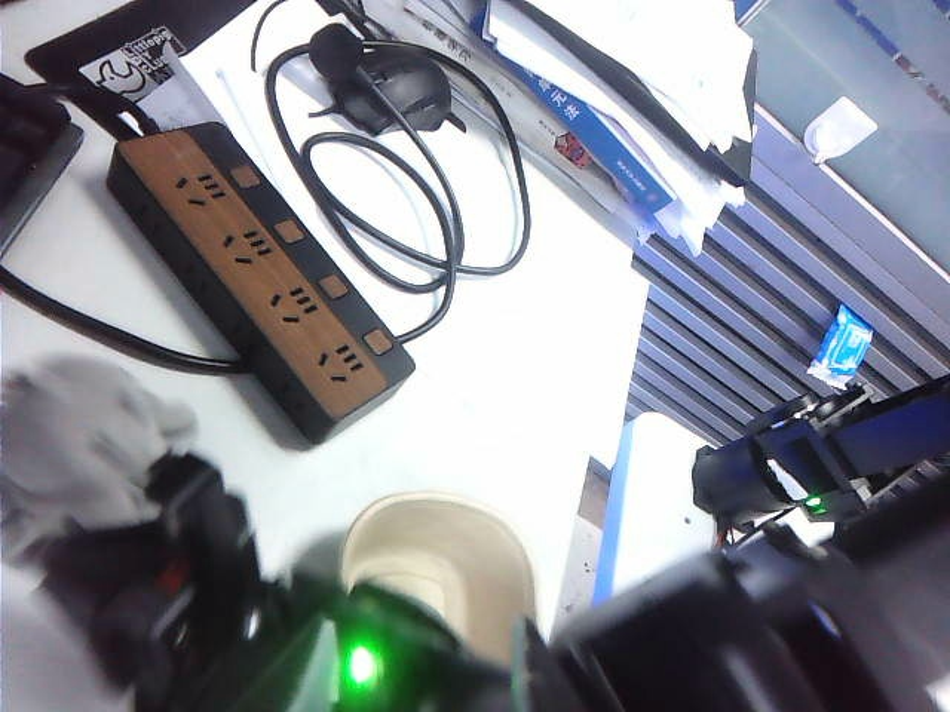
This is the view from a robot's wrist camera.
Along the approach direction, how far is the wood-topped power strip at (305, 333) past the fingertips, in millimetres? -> 264 millimetres
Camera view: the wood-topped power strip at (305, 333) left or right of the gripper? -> left
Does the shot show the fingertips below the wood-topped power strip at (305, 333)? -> yes
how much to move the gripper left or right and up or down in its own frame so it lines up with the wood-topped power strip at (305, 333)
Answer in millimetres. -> left by 93 millimetres, down by 88 millimetres
